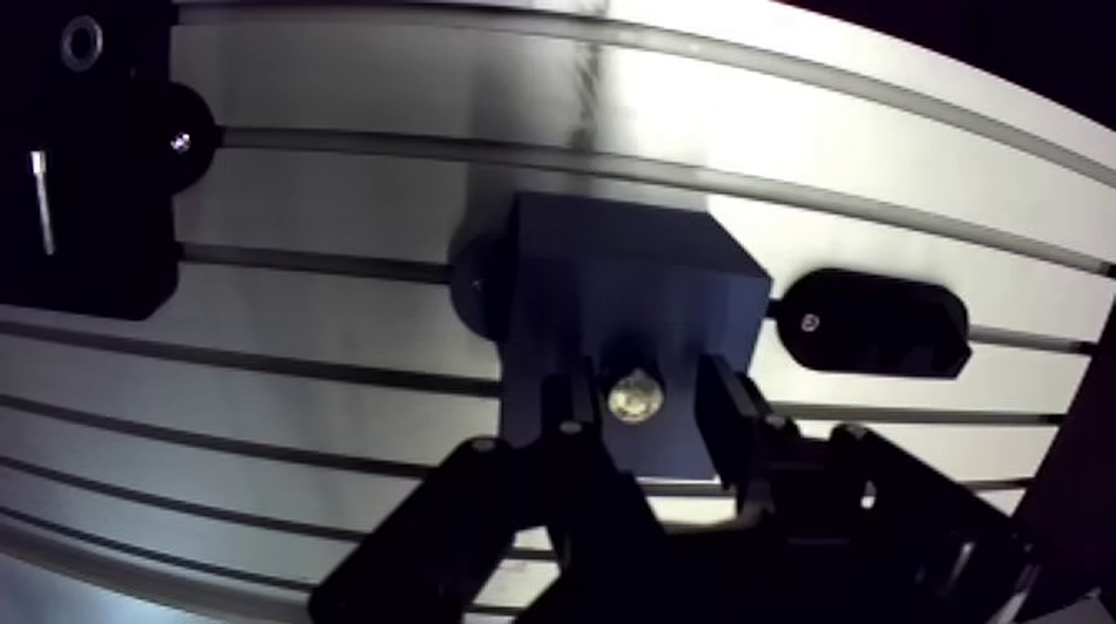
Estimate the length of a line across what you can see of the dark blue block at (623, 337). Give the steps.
Actual size ≈ 7.3 cm
Opposite edges: (511, 324), (751, 353)
Apparent size = √((751 − 511)² + (353 − 324)²) = 242 px
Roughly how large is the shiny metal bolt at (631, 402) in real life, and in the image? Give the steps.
Actual size ≈ 1.5 cm
Opposite edges: (616, 417), (653, 381)
Apparent size = √((653 − 616)² + (417 − 381)²) = 52 px
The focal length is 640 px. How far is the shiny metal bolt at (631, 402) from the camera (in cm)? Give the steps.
Depth = focal length × actual size ÷ apparent size = 640 × 1.5 ÷ 52 = 18.5 cm
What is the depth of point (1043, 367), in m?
0.276
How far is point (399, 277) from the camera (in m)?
0.252
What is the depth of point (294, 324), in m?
0.256
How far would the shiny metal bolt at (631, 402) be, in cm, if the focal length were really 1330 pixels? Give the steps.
Depth = focal length × actual size ÷ apparent size = 1330 × 1.5 ÷ 52 = 38.4 cm
